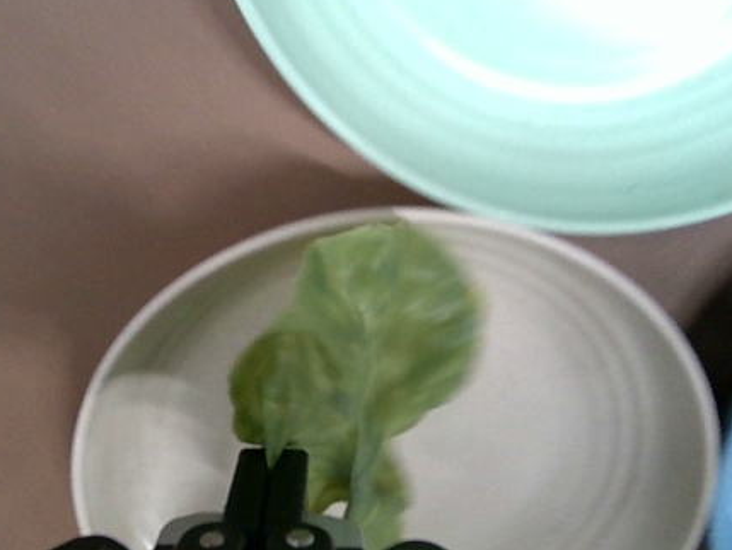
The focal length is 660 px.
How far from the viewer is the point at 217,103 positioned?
178mm

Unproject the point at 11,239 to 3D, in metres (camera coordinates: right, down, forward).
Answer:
(-0.106, -0.010, 0.190)

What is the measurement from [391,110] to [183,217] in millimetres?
69

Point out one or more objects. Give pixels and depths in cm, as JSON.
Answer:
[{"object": "beige plate", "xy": [582, 424], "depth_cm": 22.4}, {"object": "lettuce", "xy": [364, 342], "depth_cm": 20.0}]

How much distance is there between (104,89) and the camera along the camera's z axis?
17.4 cm

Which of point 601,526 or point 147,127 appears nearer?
point 147,127

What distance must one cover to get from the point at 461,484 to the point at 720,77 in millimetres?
149

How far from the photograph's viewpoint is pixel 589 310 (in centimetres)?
19.7

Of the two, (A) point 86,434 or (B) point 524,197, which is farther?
(A) point 86,434

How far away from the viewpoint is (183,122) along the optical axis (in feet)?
0.588

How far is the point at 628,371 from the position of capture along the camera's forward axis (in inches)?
8.14

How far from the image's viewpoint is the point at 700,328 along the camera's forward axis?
218 millimetres

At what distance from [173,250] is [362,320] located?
0.060 metres

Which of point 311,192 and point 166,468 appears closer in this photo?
point 311,192

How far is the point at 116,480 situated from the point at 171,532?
0.338ft

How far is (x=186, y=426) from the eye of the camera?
0.217 meters

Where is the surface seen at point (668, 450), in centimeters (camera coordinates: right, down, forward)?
(9.3, 5.4, 21.3)

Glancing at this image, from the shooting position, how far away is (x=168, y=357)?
0.669 feet
